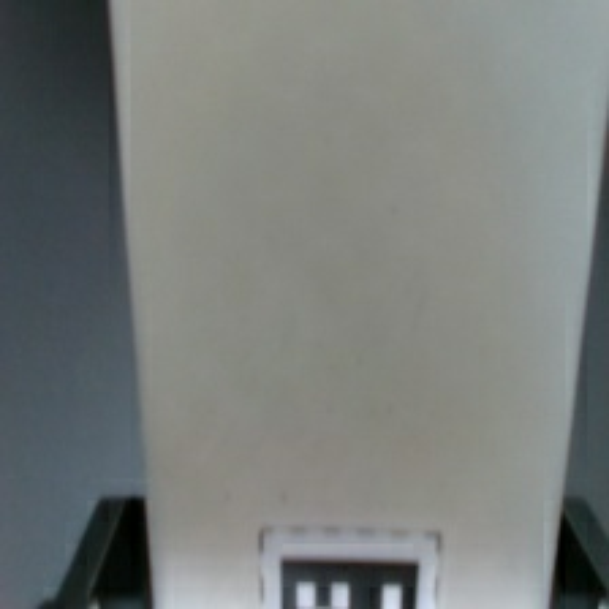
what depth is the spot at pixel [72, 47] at Approximately 0.111m.
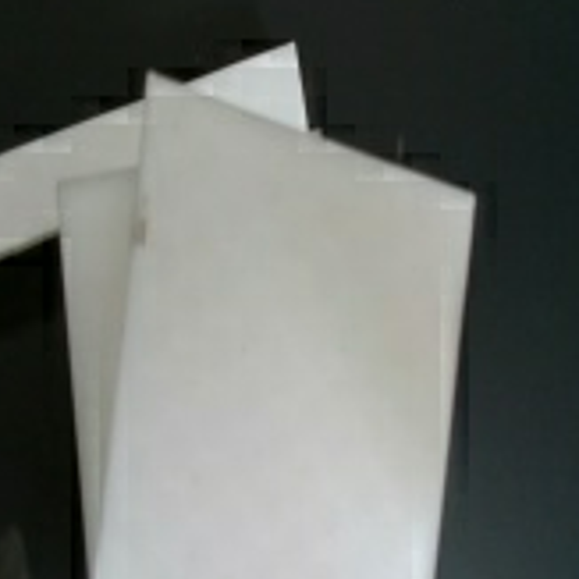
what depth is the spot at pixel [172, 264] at Approximately 0.090m.
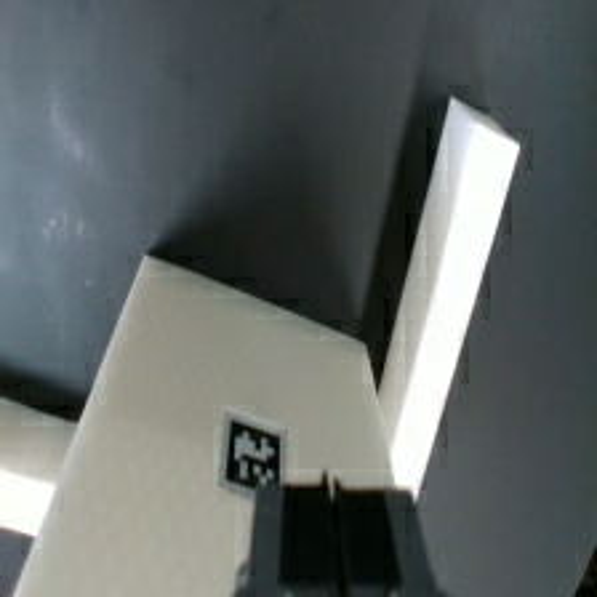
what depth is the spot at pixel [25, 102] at Approximately 0.192m.
